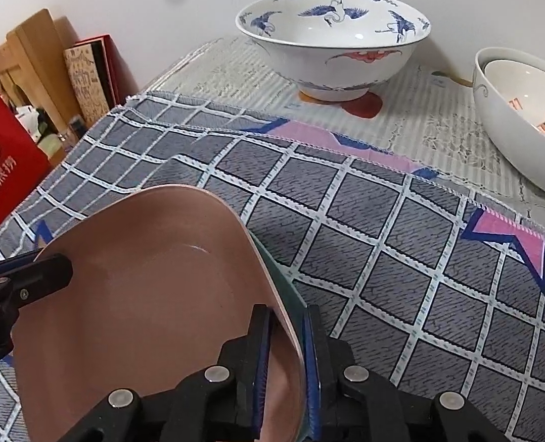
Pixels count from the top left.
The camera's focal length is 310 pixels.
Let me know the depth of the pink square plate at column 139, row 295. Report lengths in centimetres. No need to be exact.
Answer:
15cm
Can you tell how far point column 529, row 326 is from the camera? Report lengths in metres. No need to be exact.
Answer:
0.14m
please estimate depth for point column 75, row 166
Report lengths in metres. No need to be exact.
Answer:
0.27m
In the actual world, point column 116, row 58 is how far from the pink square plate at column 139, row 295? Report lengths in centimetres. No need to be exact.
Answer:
63cm
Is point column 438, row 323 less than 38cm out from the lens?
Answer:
yes
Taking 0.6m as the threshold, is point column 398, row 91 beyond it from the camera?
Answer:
no
